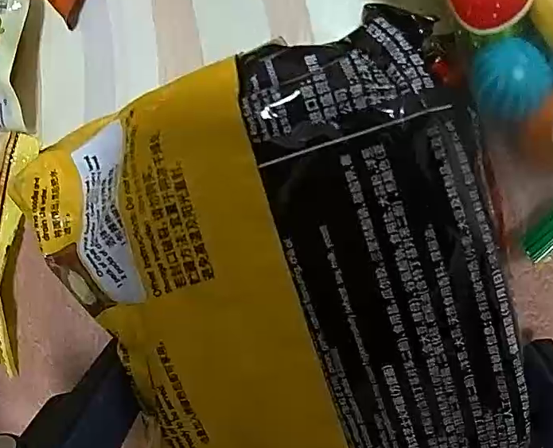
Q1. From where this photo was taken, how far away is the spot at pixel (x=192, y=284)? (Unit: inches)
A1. 3.3

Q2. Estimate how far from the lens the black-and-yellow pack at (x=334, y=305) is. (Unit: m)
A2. 0.078

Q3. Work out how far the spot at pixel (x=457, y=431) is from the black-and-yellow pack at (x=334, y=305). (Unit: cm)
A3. 3.3

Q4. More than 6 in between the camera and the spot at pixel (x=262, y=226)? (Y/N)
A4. N

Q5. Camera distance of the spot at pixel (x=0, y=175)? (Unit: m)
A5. 0.130

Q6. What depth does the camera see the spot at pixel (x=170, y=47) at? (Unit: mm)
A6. 116

